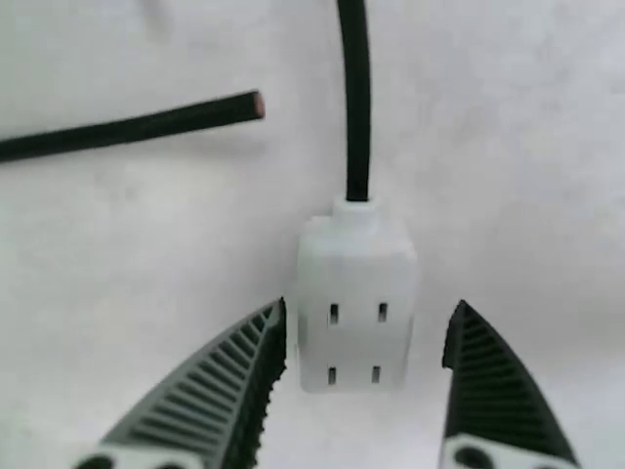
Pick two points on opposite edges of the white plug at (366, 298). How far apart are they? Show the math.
Real size ≈ 3.0 cm
Edge pixels: (294, 291), (414, 304)
Size in the image = √((414 − 294)² + (304 − 291)²) = 121 px
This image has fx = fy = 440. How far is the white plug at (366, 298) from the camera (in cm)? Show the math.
Depth = focal length × real size / size in the image = 440 × 3.0 / 121 = 10.9 cm
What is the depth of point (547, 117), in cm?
10.2
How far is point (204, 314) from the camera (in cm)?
13.0
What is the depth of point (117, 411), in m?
0.15
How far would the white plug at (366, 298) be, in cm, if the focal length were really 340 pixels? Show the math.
Depth = focal length × real size / size in the image = 340 × 3.0 / 121 = 8.4 cm
